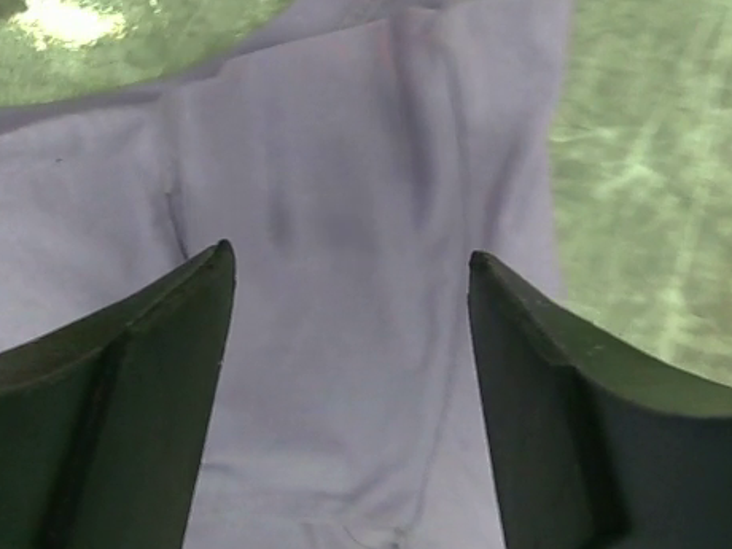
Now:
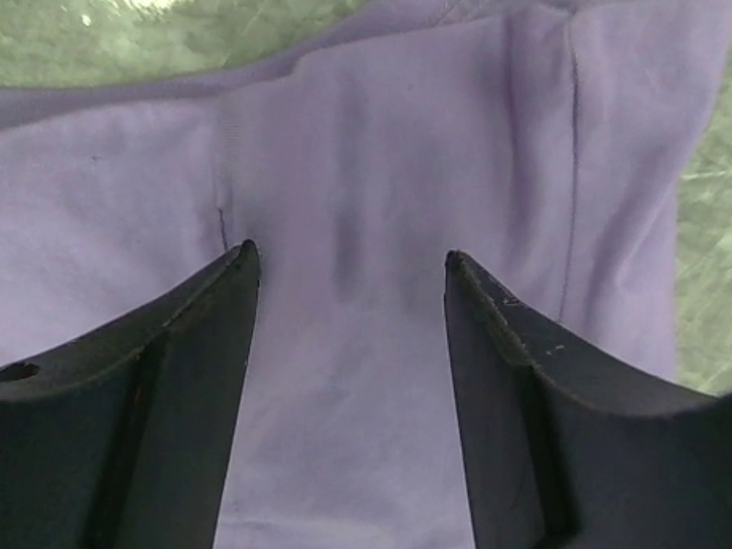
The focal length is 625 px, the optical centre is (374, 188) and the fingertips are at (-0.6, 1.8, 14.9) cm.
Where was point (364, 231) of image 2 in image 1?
[293, 206]
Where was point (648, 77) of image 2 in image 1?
[508, 58]
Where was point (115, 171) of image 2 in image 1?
[76, 169]
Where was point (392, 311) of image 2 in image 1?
[323, 270]
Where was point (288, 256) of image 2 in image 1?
[230, 231]
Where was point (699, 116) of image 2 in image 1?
[552, 88]
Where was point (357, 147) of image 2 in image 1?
[278, 134]
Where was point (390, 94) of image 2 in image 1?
[302, 89]
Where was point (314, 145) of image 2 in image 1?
[242, 135]
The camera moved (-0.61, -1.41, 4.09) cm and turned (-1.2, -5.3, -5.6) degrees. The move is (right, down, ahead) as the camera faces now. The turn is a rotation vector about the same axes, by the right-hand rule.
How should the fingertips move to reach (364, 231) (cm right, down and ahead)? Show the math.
Match in image 1: (293, 206)
Lens distortion: small
Corrected for the turn = (293, 206) rotated by (1.2, 5.3, 5.6) degrees = (350, 188)
Disparity in y = 188 - 231 = -43 px
Pixels from centre = 188 - 188 = 0 px
Depth = (focal length * move down - pixels from centre * move ahead) / disparity = (625 * (-1.41) - 0 * 4.09) / (-43) = (-881.25 - 0) / (-43) = -881.25 / (-43) = 20.5 cm
Right of the camera = (x - centre x) * depth / focal length = (364 - 374) * 20.5 / 625 = -0.3 cm
Down from the camera = (y - centre y) * depth / focal length = (231 - 188) * 20.5 / 625 = 1.4 cm
From the fingertips = (right, down, depth) - fingertips = (-0.3, 1.4, 20.5) - (-0.6, 1.8, 14.9) = (0.3, -0.4, 5.6) cm
Between the fingers? no
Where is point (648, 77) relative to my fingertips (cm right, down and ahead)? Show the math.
Match in image 1: (508, 58)
Lens distortion: small
Corrected for the turn = (508, 58) rotated by (1.2, 5.3, 5.6) degrees = (584, 58)
Disparity in x = 584 - 648 = -64 px
Pixels from centre = 584 - 374 = 210 px
Depth = (focal length * move right - pixels from centre * move ahead) / disparity = (625 * (-0.61) - 210 * 4.09) / (-64) = (-381.25 - 858.9) / (-64) = -1240.15 / (-64) = 19.4 cm
Right of the camera = (x - centre x) * depth / focal length = (648 - 374) * 19.4 / 625 = 8.5 cm
Down from the camera = (y - centre y) * depth / focal length = (77 - 188) * 19.4 / 625 = -3.4 cm
From the fingertips = (right, down, depth) - fingertips = (8.5, -3.4, 19.4) - (-0.6, 1.8, 14.9) = (9.1, -5.2, 4.5) cm
Between the fingers? no
